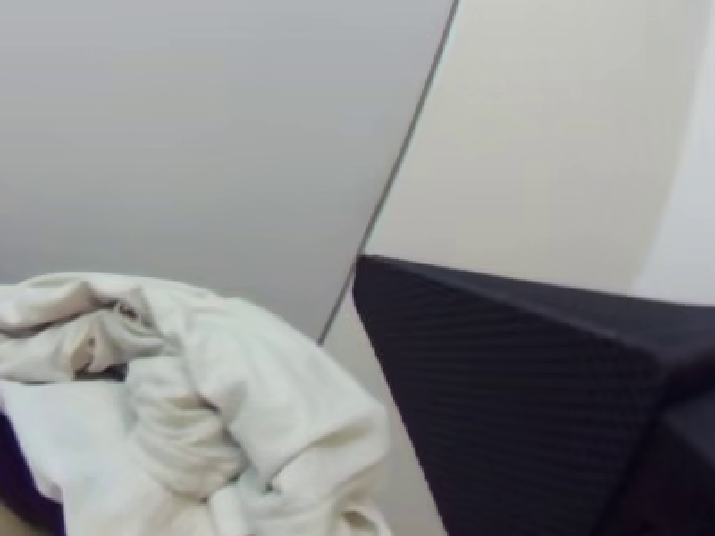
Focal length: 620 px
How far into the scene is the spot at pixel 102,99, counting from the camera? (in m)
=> About 0.561 m.
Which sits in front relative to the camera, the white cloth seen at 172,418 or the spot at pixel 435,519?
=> The white cloth seen at 172,418.
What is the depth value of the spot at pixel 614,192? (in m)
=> About 1.270 m.
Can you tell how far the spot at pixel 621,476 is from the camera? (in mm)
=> About 59 mm.
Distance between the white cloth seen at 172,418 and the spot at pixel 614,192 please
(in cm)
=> About 120.7 cm.
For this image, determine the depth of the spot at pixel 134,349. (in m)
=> About 0.307 m.
